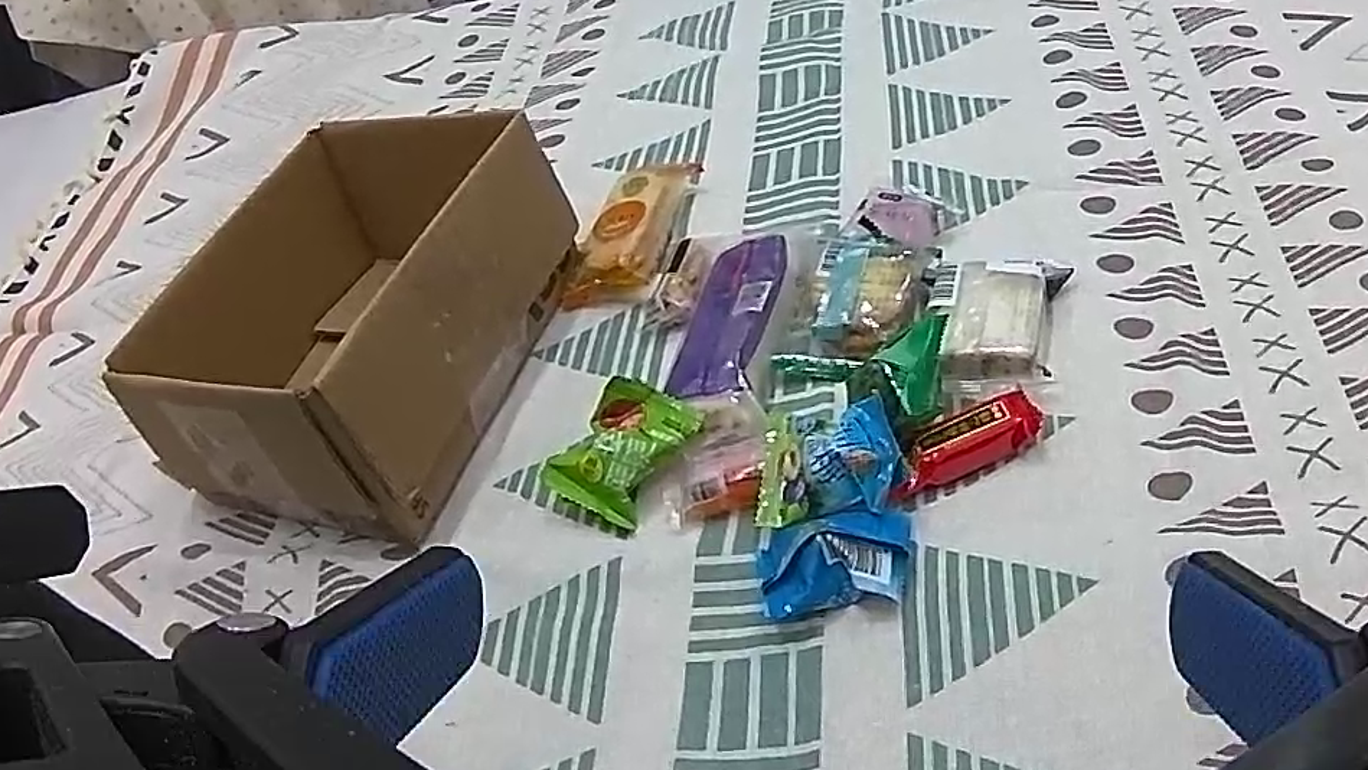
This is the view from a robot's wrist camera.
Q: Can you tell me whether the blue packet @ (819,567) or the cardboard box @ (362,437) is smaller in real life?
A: blue packet
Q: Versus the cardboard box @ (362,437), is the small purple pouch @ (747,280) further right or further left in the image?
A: right
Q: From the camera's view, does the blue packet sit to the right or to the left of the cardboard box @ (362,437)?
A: right
